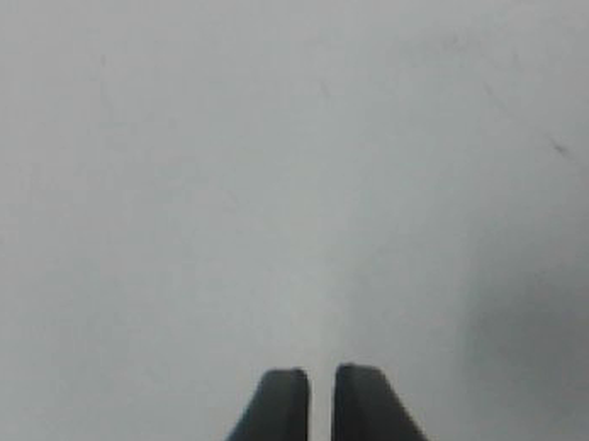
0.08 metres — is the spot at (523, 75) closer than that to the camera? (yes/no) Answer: No
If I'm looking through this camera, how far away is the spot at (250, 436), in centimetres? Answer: Maybe 9.6 centimetres.
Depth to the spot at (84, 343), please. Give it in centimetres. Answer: Approximately 22.3 centimetres.
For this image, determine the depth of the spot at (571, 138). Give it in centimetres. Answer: Close to 19.0 centimetres.
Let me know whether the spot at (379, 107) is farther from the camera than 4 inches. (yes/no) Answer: Yes
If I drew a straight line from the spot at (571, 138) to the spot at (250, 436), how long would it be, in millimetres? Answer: roughly 124 millimetres
